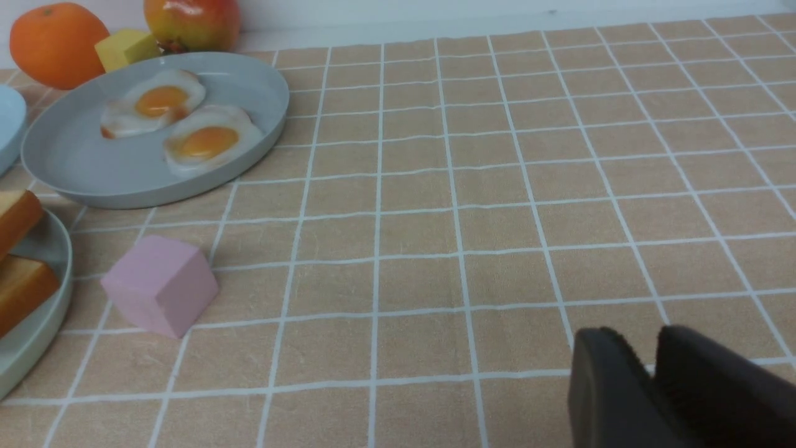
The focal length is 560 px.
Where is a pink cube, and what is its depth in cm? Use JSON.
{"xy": [160, 284], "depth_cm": 26.7}
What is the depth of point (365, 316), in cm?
28.8
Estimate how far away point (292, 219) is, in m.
0.345
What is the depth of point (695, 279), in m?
0.291
